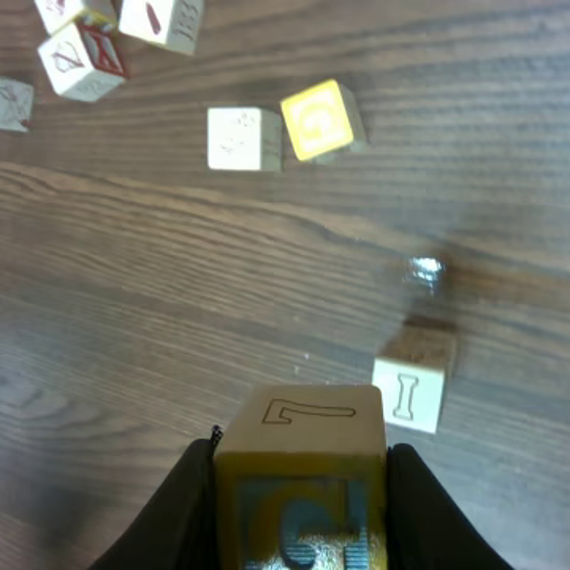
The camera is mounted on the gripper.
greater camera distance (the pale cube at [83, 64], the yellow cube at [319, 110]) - the pale cube
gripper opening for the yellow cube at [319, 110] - 3.4cm
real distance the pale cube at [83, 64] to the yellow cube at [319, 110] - 14.3cm
